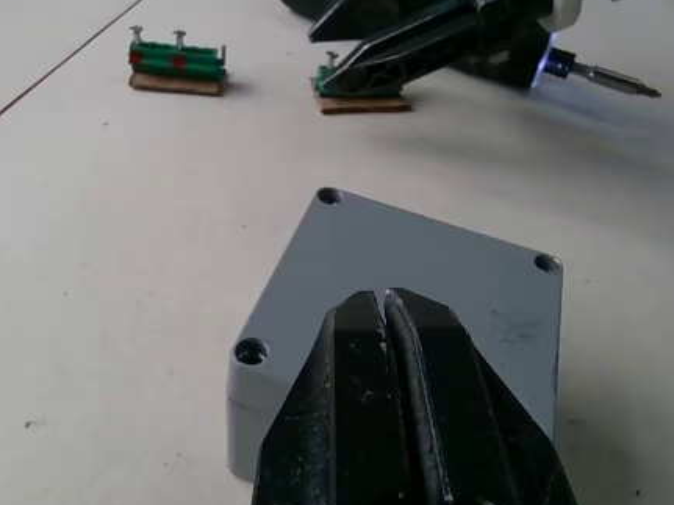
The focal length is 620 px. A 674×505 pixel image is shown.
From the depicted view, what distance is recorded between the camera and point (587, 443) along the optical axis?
0.661 feet

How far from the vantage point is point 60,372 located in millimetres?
195

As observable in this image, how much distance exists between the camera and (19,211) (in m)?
0.243

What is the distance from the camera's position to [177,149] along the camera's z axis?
0.285 metres

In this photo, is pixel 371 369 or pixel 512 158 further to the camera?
pixel 512 158

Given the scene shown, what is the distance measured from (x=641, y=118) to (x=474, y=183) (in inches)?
5.68

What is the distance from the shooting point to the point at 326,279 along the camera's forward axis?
160mm

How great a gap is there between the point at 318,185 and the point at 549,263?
129mm

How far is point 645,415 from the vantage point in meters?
0.213

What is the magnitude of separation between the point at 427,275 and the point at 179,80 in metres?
0.210

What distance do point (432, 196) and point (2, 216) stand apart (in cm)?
18.2

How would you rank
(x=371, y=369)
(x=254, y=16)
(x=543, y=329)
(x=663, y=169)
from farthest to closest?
1. (x=254, y=16)
2. (x=663, y=169)
3. (x=543, y=329)
4. (x=371, y=369)

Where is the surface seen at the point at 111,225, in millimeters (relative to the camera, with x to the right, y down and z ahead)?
(-90, -11, 245)

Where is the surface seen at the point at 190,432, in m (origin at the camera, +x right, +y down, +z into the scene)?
(-0.045, 0.055, 0.187)

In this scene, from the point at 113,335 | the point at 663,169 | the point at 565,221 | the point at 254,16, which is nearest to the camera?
the point at 113,335

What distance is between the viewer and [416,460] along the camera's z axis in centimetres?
6.3

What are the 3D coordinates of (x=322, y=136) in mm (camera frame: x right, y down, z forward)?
(-7, -57, 307)

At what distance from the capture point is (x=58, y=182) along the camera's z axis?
10.17 inches

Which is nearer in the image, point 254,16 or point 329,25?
point 329,25

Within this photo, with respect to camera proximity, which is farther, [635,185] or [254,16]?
[254,16]

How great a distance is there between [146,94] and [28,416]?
18.3 cm

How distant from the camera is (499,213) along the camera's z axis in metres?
0.283

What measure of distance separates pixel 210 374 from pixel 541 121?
24.1 centimetres
